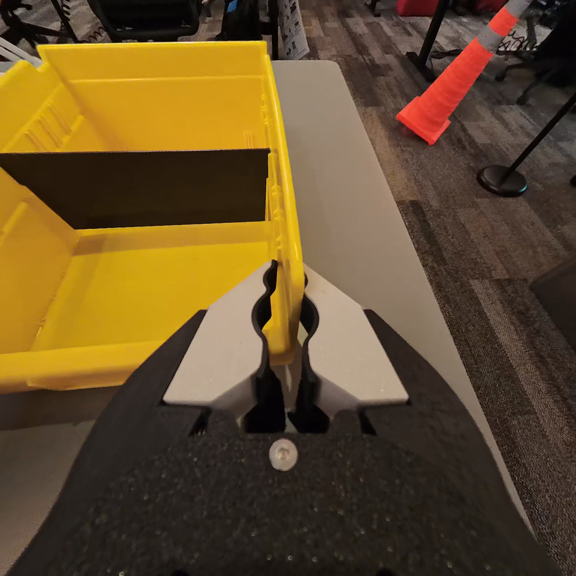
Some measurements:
The camera depth at the spot at <516, 465> is 0.693m.
From the look of it, the spot at <3, 523> is 0.134m from the camera.
The camera sees the spot at <352, 63> at a depth of 2.162m.
Relative to the camera, the spot at <495, 283> sits at a depth of 1.001m.
